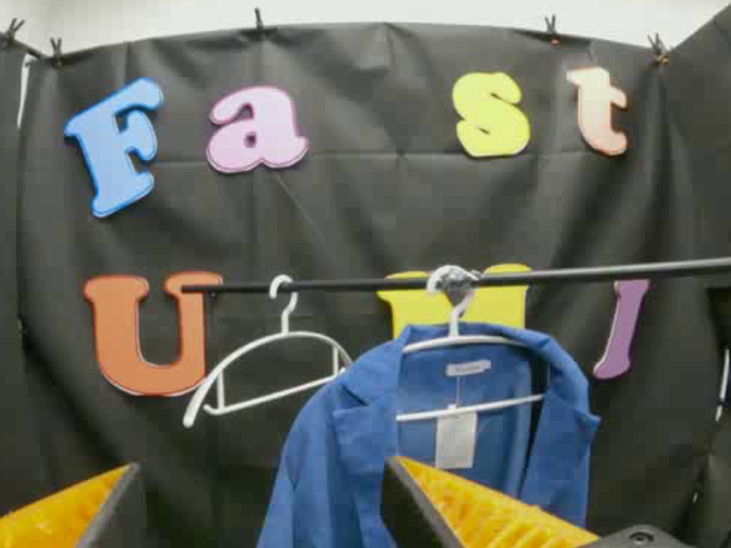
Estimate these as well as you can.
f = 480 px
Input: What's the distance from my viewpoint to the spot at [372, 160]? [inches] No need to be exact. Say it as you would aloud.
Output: forty inches
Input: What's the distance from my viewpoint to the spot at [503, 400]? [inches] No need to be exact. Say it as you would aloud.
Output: twenty-one inches
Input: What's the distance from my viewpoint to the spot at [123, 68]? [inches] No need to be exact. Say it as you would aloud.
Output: thirty-seven inches
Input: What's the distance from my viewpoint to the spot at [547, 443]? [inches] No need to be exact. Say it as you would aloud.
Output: twenty inches
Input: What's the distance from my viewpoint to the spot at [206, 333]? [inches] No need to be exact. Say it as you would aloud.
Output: thirty-seven inches
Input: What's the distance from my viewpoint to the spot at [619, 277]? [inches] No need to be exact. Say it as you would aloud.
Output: eighteen inches
